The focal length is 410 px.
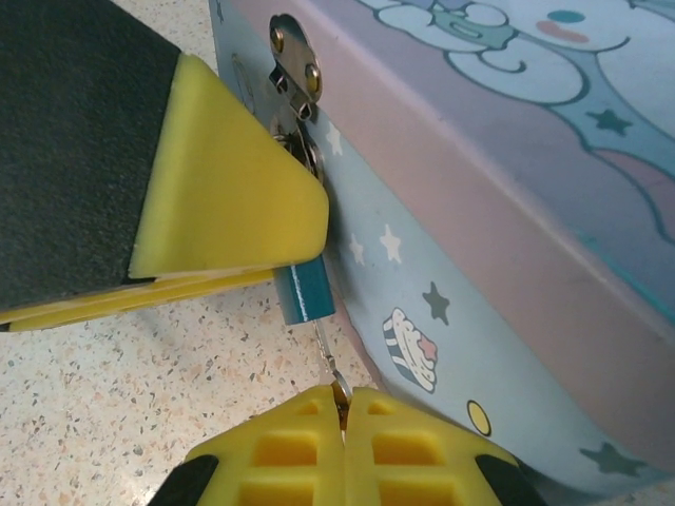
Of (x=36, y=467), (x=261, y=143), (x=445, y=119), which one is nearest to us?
(x=445, y=119)

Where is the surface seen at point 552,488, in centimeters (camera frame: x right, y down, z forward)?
(3.2, 3.5, 6.1)

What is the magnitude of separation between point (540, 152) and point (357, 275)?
5.3 centimetres

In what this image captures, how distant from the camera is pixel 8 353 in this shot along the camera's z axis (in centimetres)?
20.0

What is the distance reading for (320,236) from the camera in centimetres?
8.4

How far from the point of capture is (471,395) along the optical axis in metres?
0.07

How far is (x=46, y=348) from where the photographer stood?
19.6cm

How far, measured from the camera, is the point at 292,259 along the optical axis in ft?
0.26

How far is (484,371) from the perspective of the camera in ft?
0.21

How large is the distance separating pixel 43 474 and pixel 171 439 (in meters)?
0.06

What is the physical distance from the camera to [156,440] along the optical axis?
0.16m

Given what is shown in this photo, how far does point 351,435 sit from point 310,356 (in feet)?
0.31

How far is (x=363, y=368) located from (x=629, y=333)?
0.12 metres

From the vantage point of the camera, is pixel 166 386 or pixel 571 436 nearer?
pixel 571 436

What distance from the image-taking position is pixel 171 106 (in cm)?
6.1

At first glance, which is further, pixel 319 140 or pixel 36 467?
pixel 36 467

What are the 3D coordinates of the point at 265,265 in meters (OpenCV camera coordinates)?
(-0.013, 0.001, 0.074)

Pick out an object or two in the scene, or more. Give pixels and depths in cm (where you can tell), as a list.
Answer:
- padlock [306,293]: 8.3 cm
- key [325,348]
